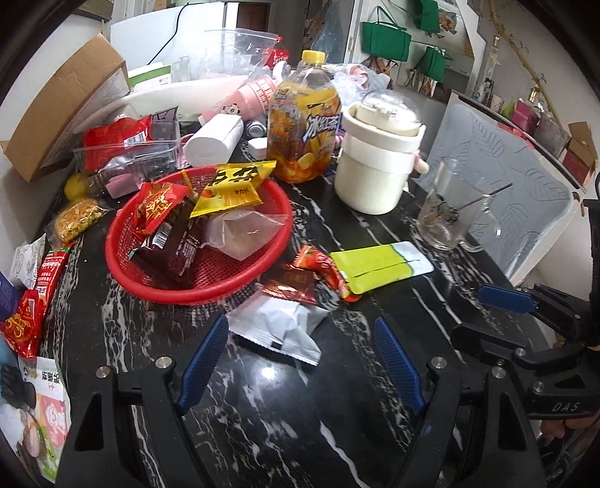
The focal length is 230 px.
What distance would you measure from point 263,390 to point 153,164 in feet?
1.18

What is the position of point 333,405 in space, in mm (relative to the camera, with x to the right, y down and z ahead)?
(26, 117, 149)

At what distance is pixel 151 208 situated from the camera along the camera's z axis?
0.17 metres

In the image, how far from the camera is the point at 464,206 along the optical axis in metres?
0.22

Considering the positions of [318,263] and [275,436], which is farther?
[318,263]

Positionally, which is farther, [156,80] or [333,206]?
[156,80]

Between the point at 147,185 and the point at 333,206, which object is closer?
the point at 147,185

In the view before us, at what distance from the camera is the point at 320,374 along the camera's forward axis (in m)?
0.17

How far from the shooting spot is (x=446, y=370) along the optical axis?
64mm

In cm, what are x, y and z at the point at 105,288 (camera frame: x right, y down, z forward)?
(-21.1, 3.7, 18.3)

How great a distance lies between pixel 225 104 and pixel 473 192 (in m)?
0.47

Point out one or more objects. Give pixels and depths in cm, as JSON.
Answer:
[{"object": "black marble table", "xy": [262, 412], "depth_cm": 14.1}, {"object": "red plastic basket", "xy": [215, 273], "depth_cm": 21.6}, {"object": "dark red wrapper", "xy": [291, 286], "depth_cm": 18.1}, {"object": "crumpled white foil packet", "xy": [279, 330], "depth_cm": 15.9}, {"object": "lime-green pouch", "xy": [379, 268], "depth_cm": 22.9}]

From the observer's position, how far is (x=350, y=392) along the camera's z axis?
0.515 ft

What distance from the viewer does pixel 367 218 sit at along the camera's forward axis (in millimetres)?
304

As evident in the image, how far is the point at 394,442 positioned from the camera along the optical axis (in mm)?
127

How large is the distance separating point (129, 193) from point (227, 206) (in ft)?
0.74

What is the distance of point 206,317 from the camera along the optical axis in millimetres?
187

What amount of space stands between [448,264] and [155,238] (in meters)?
0.34
